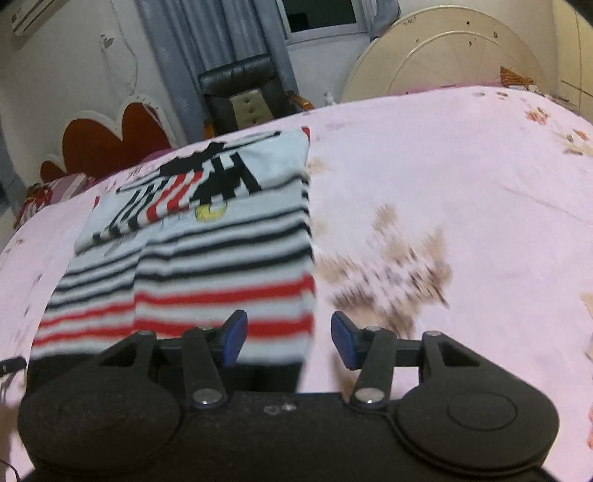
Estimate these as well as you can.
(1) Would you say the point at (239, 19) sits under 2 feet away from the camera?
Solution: no
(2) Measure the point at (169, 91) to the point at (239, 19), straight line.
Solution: 2.2 feet
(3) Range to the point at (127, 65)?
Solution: 4.2 feet
